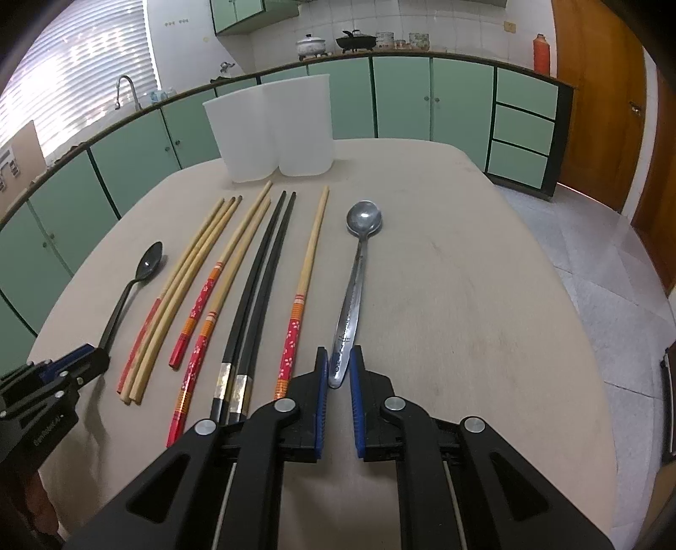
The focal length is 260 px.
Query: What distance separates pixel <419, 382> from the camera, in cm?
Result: 11.1 cm.
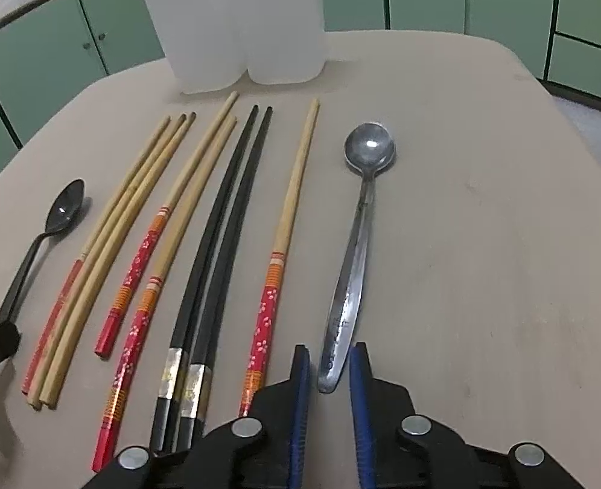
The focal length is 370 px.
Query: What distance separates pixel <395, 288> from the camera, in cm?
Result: 13.9 cm.
